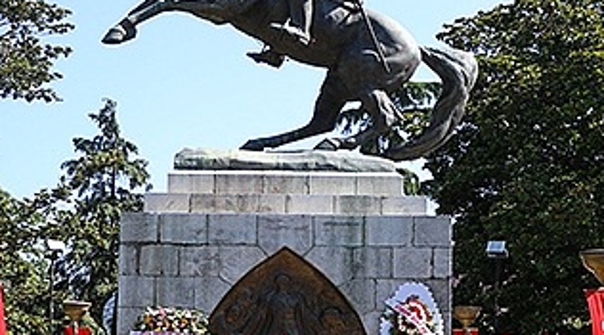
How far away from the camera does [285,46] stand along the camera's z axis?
16.5 metres

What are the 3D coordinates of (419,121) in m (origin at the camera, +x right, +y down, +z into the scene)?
(2.49, -0.97, 31.05)

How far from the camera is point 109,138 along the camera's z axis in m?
44.6

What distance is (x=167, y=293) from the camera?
49.9ft

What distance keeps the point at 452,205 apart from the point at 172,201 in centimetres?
1742

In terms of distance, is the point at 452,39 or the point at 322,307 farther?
the point at 452,39

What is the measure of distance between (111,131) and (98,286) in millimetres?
5854

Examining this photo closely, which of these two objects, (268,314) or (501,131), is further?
(501,131)

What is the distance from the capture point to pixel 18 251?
101 ft

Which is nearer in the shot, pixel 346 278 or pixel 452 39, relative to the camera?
pixel 346 278

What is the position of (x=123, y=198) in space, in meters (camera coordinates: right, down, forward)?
(-5.25, 0.90, 42.71)

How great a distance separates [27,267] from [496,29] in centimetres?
1208

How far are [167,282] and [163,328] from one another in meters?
1.98

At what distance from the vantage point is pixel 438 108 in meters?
17.3

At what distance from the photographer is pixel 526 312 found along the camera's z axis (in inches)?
1157

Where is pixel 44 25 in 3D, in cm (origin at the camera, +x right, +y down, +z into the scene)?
(-582, -320, 3301)

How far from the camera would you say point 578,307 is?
2846 centimetres

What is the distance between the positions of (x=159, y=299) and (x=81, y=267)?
85.4ft

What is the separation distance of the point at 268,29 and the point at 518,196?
1398 centimetres

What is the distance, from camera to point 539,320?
28784 millimetres

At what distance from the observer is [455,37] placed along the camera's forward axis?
3489 centimetres
